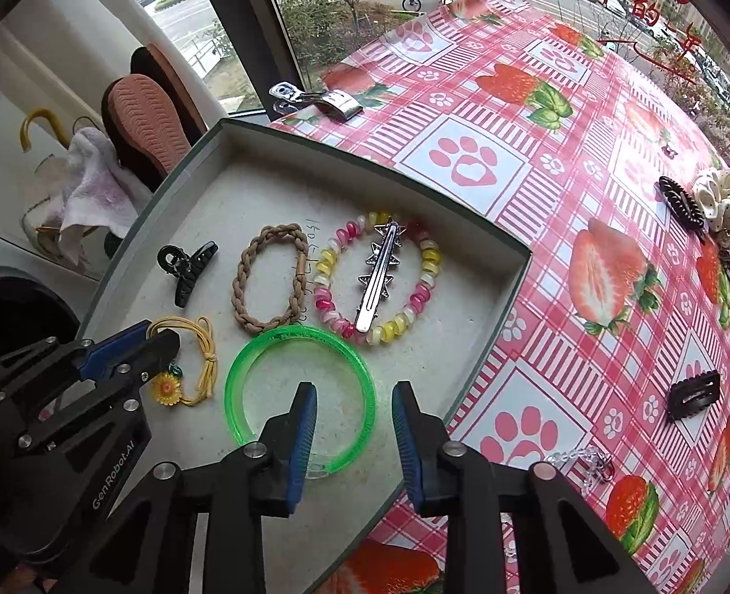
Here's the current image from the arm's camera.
Camera-to-point <400, 354> range? Report lengths in centimeters. Answer: 15.2
Is it more than 10cm from the camera to point <380, 216>? Return a boolean. Answer: true
What's the camera's distance to point <129, 395>? Report lengths in centimeters. Answer: 9.8
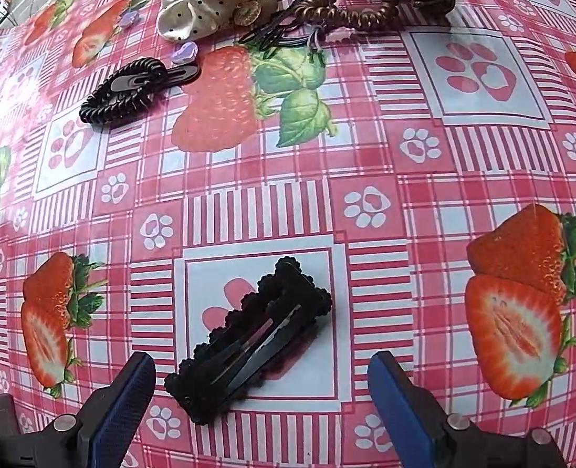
Camera-to-point <213, 19> range? Report lengths in centimeters. Answer: 16.2
Is it more than 20cm from the camera to point <443, 113>? Return a boolean. Answer: false
What's the camera's distance to point <92, 70>? Report lengths in centimeters. Answer: 19.6
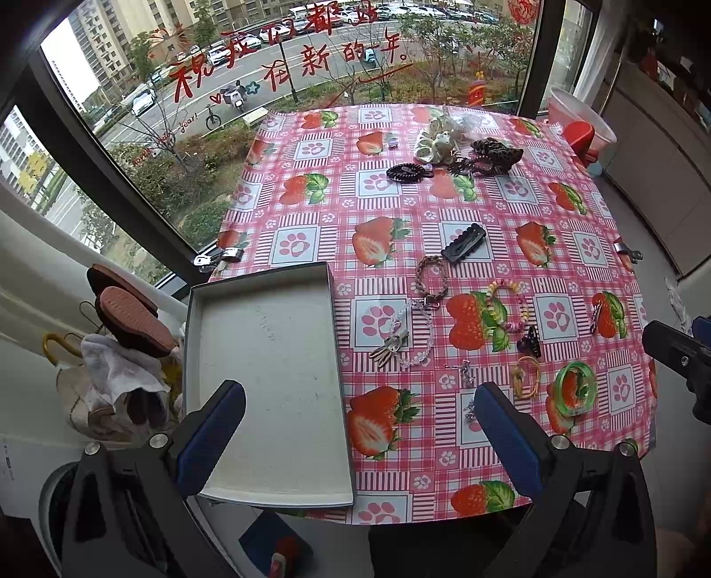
Camera-to-point <583, 239> range? Report lengths in centimeters. Answer: 36.0
Is it more than 20cm from the camera to point <529, 397>? Return a boolean. Answer: true
What's the camera's distance to point <485, 418>? Report lengths in centimeters. Answer: 9.8
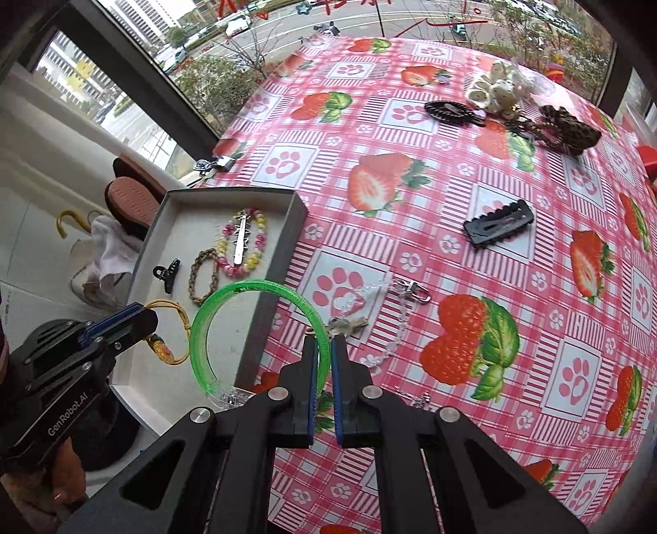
Camera-to-point <523, 183> range? Report lengths in centimeters. Answer: 19.6
Is it more than 8.8cm from the camera to point <472, 406>? Return a boolean. Answer: true
What's the camera's distance to point <316, 496>? Report lengths in centimeters. Answer: 17.4
